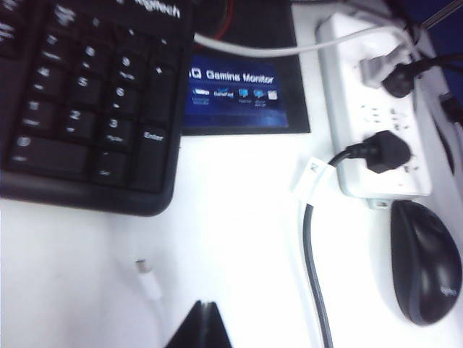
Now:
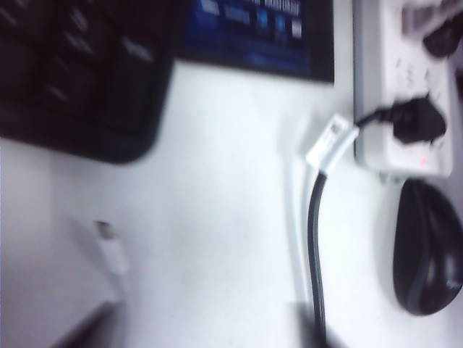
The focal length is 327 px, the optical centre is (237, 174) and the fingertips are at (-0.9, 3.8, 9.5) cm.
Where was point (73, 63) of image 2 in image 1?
[111, 151]
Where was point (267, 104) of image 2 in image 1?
[257, 155]
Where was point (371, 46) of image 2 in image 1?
[337, 98]
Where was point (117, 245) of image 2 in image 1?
[152, 277]
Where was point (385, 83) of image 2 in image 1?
[352, 125]
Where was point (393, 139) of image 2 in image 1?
[368, 170]
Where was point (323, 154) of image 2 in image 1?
[307, 190]
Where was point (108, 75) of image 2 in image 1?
[135, 154]
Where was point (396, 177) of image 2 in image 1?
[381, 200]
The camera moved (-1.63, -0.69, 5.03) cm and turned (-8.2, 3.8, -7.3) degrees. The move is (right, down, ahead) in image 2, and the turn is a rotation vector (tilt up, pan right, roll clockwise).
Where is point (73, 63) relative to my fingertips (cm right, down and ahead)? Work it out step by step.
Same point in image 1: (111, 151)
Lens distortion: small
With the camera's turn undone = (111, 151) rotated by (8.2, -3.8, 7.3) degrees = (89, 84)
Disparity in y = 84 - 63 = 21 px
Pixels from centre = 84 - 174 = -90 px
Depth = (focal length * move down - pixels from centre * move ahead) / disparity = (327 * (-0.69) - (-90) * 5.03) / 21 = (-225.63 - (-452.7)) / 21 = 227.07 / 21 = 10.8 cm
Right of the camera = (x - centre x) * depth / focal length = (73 - 237) * 10.8 / 327 = -5.4 cm
Down from the camera = (y - centre y) * depth / focal length = (63 - 174) * 10.8 / 327 = -3.7 cm
Offset = (right, down, depth) - fingertips = (-5.4, -3.7, 10.8) - (-0.9, 3.8, 9.5) = (-4.5, -7.5, 1.3) cm
If I closed now, would that point be between the fingertips? no
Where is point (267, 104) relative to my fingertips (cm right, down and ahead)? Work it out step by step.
Same point in image 1: (257, 155)
Lens distortion: small
With the camera's turn undone = (257, 155) rotated by (8.2, -3.8, 7.3) degrees = (241, 109)
Disparity in x = 241 - 267 = -26 px
Pixels from centre = 241 - 237 = 4 px
Depth = (focal length * move right - pixels from centre * move ahead) / disparity = (327 * (-1.63) - 4 * 5.03) / (-26) = (-533.01 - 20.12) / (-26) = -553.13 / (-26) = 21.3 cm
Right of the camera = (x - centre x) * depth / focal length = (267 - 237) * 21.3 / 327 = 2.0 cm
Down from the camera = (y - centre y) * depth / focal length = (104 - 174) * 21.3 / 327 = -4.6 cm
Offset = (right, down, depth) - fingertips = (2.0, -4.6, 21.3) - (-0.9, 3.8, 9.5) = (2.9, -8.4, 11.8) cm
If I closed now, would that point be between the fingertips? no
